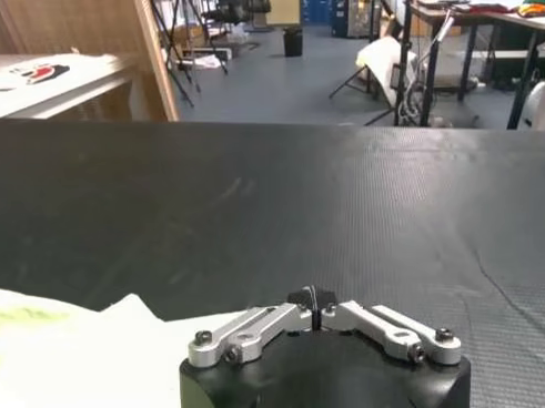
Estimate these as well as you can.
Operator: What's the z-distance of the spot at (x=134, y=98) from the camera? Report lengths in millimeters. No need to be exact. Digits only.
Robot: 1165
Operator: What's the z-distance of the spot at (x=345, y=53) from the camera? Report lengths in millimeters. No need to be exact. Digits only.
Robot: 4750
Operator: What's the z-distance of the spot at (x=254, y=63) from the camera? Report lengths in millimeters. No need to be exact. Digits only.
Robot: 4613
Operator: What's the z-distance of the spot at (x=164, y=360) from the camera? Report lengths in millimeters. No need to be exact. Digits only.
Robot: 205
Operator: What's the z-distance of the spot at (x=190, y=337) from the camera? Report lengths in millimeters. No need to be exact. Digits only.
Robot: 221
Operator: What's the z-distance of the spot at (x=498, y=322) from the camera? Report lengths in millimeters. No need to be exact. Digits only.
Robot: 210
